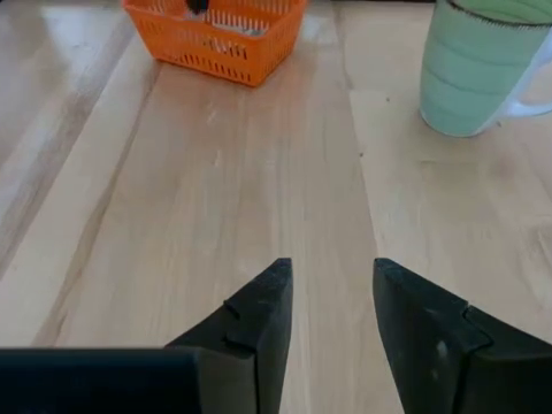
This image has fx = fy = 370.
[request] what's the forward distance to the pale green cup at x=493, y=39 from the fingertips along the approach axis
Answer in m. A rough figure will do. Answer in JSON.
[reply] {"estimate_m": 0.17}
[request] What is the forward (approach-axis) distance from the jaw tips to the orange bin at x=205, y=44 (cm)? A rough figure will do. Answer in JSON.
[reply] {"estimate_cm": 27}
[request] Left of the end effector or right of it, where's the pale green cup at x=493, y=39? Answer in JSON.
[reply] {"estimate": "right"}
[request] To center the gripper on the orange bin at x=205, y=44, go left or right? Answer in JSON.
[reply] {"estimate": "left"}
